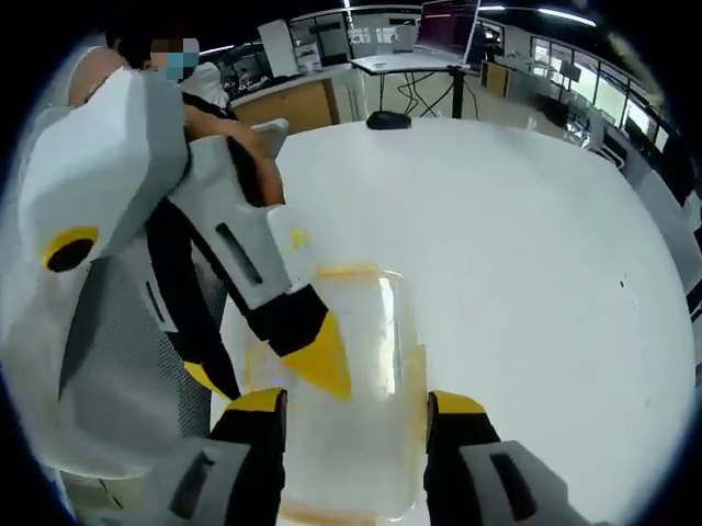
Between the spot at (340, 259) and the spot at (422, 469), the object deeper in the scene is the spot at (340, 259).
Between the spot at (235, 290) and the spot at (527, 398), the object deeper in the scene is the spot at (527, 398).
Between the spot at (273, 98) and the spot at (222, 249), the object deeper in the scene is the spot at (273, 98).
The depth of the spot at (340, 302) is 23.5 cm.
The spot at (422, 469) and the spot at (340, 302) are 18.4 cm apart.
